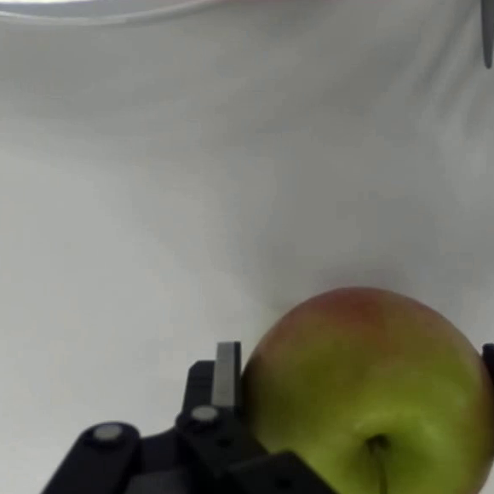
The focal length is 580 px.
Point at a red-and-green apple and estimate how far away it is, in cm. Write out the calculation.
Pixel: (361, 370)
Opposite edges: (270, 329), (491, 468)
Apparent size = sqrt((491 - 270)**2 + (468 - 329)**2) = 261 px
Real size ~ 6.4 cm
Distance = focal length * real size / apparent size = 580 * 6.4 / 261 = 14.2 cm
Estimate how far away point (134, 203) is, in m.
0.18
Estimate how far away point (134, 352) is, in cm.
19.3
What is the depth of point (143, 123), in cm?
17.4
